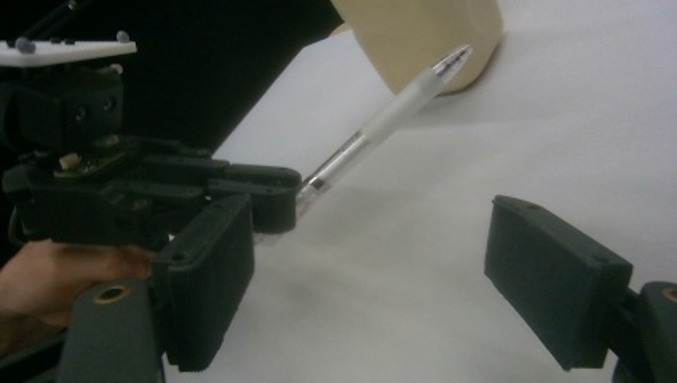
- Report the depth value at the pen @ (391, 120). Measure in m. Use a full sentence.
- In this image, the depth of the pen @ (391, 120) is roughly 0.157 m.
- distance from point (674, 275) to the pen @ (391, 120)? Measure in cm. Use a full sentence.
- Measured point to point, point (674, 275) and the pen @ (391, 120) are 11.8 cm apart.
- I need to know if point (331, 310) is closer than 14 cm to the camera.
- Nope.
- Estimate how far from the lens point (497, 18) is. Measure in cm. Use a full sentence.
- In this image, the depth of point (497, 18) is roughly 26.2 cm.
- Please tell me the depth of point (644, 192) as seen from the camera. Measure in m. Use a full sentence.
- Point (644, 192) has a depth from the camera of 0.144 m.
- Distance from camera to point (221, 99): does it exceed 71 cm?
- Yep.
